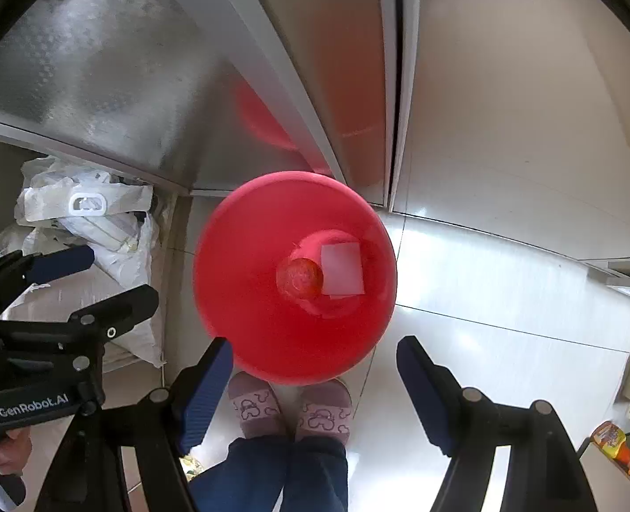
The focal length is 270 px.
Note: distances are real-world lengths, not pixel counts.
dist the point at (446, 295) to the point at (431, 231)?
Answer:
11.3 cm
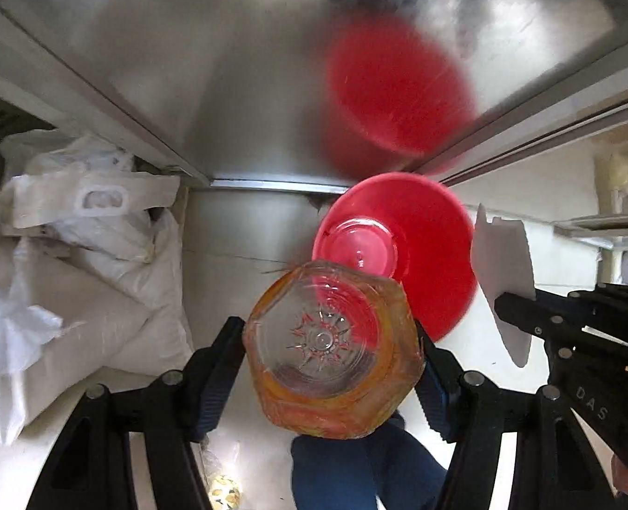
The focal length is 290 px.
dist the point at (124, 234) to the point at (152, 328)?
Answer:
15.6 cm
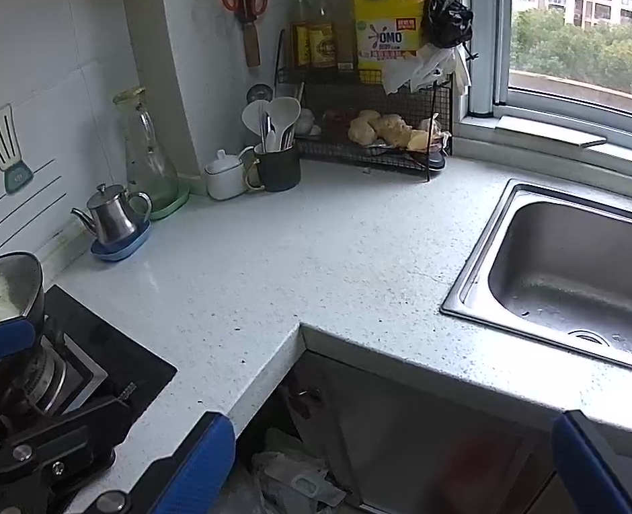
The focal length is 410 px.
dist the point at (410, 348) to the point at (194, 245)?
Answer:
38.9 cm
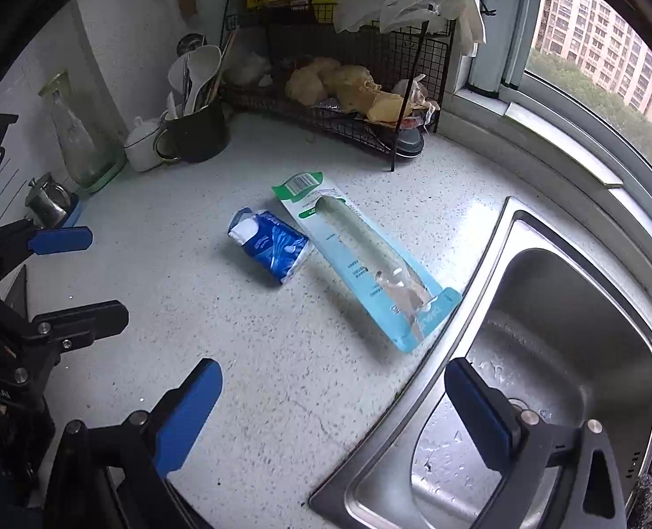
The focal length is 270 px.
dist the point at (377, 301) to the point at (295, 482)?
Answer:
16.2 cm
